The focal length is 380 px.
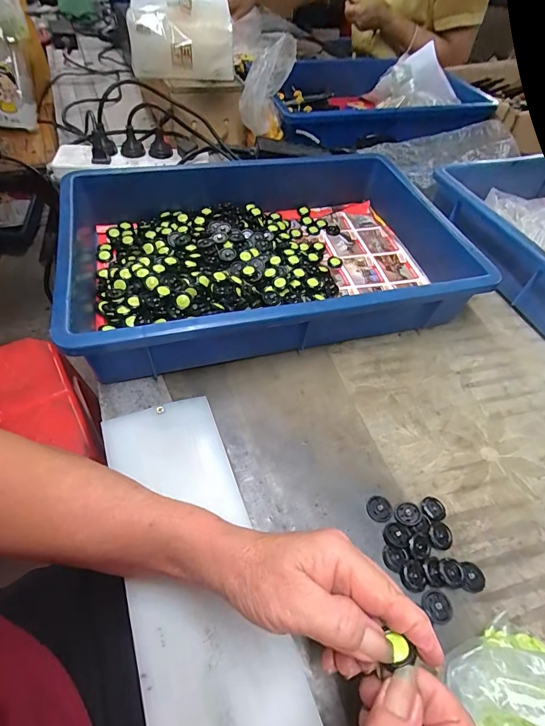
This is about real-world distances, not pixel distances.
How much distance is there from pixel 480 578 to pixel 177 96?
0.695 metres

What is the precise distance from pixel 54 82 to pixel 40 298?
0.707 metres

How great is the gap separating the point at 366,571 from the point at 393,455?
0.157 meters

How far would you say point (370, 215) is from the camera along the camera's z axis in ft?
1.817

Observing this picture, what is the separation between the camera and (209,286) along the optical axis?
0.418 m

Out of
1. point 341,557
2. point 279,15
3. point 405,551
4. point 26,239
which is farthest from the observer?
point 26,239

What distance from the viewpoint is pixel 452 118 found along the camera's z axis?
26.31 inches

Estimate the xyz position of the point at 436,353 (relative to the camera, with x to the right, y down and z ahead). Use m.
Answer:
(0.183, -0.010, 0.421)

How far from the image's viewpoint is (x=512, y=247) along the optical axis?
1.448ft

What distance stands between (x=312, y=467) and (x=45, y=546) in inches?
7.96

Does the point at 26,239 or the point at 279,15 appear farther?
the point at 26,239

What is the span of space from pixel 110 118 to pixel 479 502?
36.03 inches

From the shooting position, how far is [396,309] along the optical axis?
14.90 inches

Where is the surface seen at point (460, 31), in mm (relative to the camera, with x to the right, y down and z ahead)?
(431, -758, 867)

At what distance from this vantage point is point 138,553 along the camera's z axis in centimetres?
22.9

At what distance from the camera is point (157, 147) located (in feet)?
1.851

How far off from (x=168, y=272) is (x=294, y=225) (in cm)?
20.5

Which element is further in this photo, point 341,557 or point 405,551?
point 405,551

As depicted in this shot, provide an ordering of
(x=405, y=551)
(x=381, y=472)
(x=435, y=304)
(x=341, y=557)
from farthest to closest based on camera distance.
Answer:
1. (x=435, y=304)
2. (x=381, y=472)
3. (x=405, y=551)
4. (x=341, y=557)

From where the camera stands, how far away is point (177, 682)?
229 millimetres

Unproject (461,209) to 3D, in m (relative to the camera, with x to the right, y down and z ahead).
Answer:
(0.247, -0.200, 0.496)

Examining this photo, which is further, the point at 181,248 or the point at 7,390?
the point at 7,390

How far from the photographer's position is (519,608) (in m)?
0.275
